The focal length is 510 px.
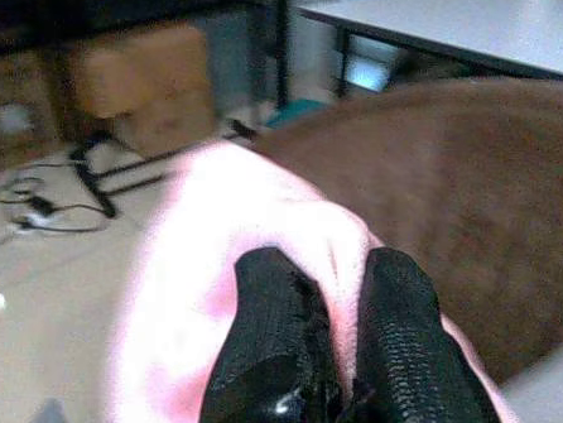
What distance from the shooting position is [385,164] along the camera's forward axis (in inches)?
24.61

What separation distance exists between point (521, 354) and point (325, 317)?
57.7 centimetres

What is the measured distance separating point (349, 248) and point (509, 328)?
0.563 m

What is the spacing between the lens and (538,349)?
552mm

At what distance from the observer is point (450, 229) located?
1.975ft

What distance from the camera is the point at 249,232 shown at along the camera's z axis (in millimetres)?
99

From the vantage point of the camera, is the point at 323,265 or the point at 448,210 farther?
the point at 448,210

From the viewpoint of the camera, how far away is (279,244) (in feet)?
0.277

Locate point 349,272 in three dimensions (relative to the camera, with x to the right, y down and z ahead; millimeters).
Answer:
(10, 9, 77)

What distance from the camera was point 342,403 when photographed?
2.50 inches

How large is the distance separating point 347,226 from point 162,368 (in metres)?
0.058

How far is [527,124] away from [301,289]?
23.02 inches

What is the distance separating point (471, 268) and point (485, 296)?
35mm

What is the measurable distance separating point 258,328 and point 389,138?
1.932ft

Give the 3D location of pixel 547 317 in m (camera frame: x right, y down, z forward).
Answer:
(0.283, 0.113, 0.543)

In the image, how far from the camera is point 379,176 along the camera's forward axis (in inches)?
24.61

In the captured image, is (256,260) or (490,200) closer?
(256,260)

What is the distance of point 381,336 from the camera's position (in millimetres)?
65

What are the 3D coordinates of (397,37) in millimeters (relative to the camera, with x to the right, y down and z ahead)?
(189, -282, 839)

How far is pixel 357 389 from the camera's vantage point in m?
0.063

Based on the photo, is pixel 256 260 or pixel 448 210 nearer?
pixel 256 260
